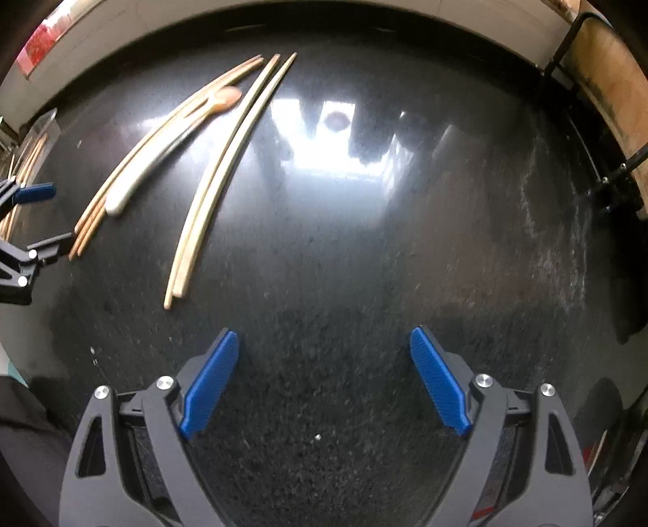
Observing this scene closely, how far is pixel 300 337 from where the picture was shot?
118 millimetres

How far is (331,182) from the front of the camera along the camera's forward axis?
140 mm

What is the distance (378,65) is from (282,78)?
94 millimetres

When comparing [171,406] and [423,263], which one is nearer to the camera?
[171,406]

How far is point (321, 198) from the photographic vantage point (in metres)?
0.137

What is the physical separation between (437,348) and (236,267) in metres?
0.105

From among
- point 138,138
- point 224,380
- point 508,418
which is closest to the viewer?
point 508,418

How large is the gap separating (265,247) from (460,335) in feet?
0.384

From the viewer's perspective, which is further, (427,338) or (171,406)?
(427,338)

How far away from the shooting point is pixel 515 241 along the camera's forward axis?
0.442ft

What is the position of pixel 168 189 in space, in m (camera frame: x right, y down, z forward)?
(-0.106, -0.051, 0.138)

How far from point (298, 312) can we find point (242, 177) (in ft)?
0.289

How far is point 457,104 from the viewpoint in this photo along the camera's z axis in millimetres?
168

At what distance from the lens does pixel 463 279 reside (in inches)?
5.00

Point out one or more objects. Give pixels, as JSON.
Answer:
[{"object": "black wire rack", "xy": [564, 44]}]

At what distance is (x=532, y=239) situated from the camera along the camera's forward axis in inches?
5.34

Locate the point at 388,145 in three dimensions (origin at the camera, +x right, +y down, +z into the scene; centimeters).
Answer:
(4.2, -8.0, 14.9)

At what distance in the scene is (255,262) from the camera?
5.00 inches
